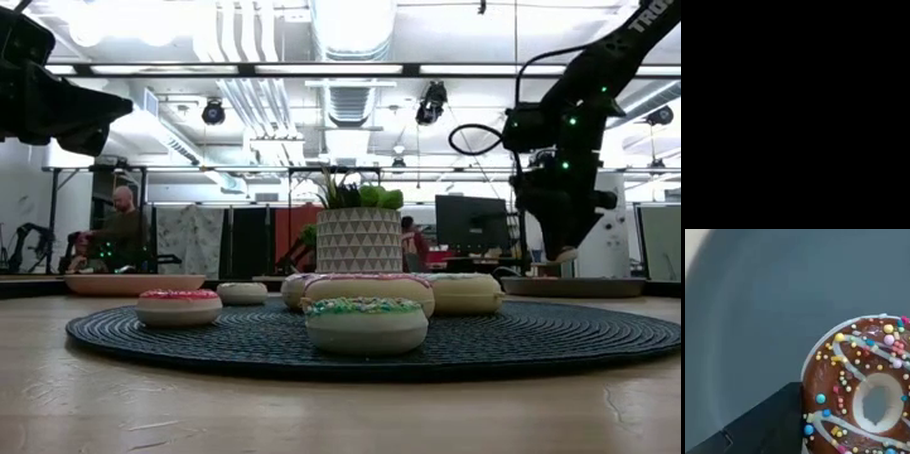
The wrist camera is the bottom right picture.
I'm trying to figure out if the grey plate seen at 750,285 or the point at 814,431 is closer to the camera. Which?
The point at 814,431 is the nearer one.
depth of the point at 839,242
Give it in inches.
Roughly 6.0 in from the viewpoint.
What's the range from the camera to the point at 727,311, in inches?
Approximately 6.0 in.
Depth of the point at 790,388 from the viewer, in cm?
It's about 10.1 cm away.
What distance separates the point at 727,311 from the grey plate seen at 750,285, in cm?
Somewhere around 1.4 cm.
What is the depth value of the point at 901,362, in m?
I'd estimate 0.096 m.
